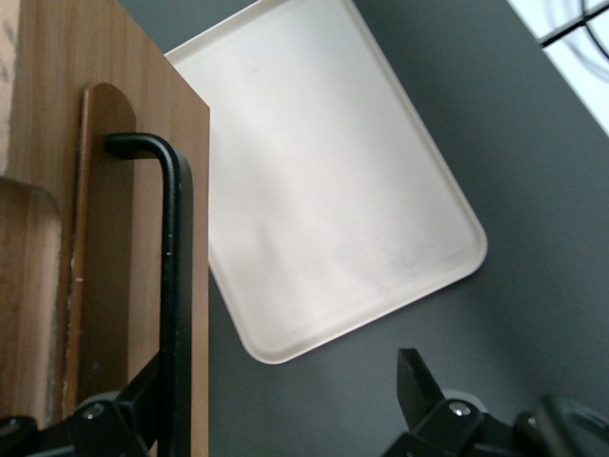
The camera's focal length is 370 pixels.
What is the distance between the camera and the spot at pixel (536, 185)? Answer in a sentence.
In camera coordinates, the spot at pixel (536, 185) has a depth of 36.9 centimetres.

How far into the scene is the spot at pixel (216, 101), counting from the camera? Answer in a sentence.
In this image, the depth of the spot at pixel (216, 101) is roughly 43.3 centimetres.

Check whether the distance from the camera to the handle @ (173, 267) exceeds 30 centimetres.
no

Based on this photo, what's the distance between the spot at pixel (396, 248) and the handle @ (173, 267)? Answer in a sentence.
The vector from the spot at pixel (396, 248) to the handle @ (173, 267) has a length of 29.0 centimetres.

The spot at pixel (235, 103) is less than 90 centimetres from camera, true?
yes

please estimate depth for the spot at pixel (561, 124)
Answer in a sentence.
From the lens, the spot at pixel (561, 124) is about 37.2 centimetres away.

